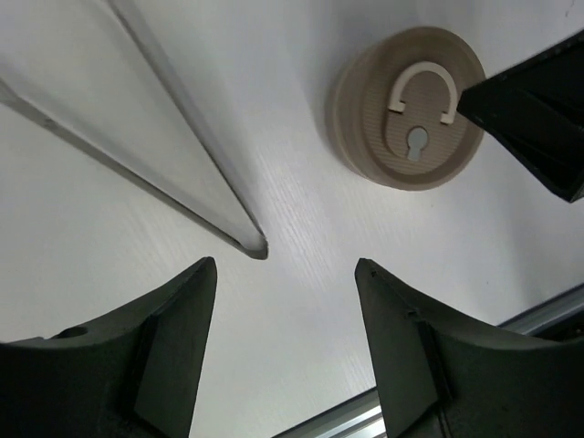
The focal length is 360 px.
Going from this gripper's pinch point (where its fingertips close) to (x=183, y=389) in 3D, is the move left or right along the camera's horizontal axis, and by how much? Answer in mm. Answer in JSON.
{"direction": "left", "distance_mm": 30}

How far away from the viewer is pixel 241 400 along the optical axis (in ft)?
1.188

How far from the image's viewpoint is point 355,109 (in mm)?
251

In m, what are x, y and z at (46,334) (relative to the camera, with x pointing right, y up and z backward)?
(-0.215, -0.098, -0.307)

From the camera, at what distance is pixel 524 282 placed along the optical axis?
398mm

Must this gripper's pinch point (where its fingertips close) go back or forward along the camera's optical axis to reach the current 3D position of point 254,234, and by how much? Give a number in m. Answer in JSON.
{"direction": "forward", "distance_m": 0.173}

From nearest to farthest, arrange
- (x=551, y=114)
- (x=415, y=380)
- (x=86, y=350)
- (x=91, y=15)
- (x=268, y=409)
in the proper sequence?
(x=86, y=350) → (x=415, y=380) → (x=551, y=114) → (x=91, y=15) → (x=268, y=409)

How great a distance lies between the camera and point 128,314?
0.286ft

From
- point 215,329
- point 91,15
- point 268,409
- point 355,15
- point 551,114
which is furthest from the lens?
point 268,409

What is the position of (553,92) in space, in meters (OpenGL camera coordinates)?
(0.107, 0.053, -0.145)

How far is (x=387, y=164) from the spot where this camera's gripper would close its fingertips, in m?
0.152

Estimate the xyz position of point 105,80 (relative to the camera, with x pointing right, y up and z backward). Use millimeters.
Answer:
(-144, 108, -270)

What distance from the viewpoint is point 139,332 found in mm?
76

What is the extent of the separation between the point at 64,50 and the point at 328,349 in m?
0.348

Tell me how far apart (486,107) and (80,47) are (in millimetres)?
278

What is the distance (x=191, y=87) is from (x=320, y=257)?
0.188 meters

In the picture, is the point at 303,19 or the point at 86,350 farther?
the point at 303,19

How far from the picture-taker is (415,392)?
83 millimetres

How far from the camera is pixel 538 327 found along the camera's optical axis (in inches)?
16.19

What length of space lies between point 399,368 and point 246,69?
10.27 inches

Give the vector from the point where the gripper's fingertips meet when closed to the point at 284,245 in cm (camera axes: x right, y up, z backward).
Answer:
(-0.7, -0.3, -18.2)

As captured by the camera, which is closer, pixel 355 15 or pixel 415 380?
pixel 415 380

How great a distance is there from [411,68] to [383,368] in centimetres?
21.3

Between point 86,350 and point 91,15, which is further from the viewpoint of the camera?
point 91,15

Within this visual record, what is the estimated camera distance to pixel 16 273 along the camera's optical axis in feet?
0.952

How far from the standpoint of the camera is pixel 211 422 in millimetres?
362

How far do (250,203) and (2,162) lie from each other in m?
0.193
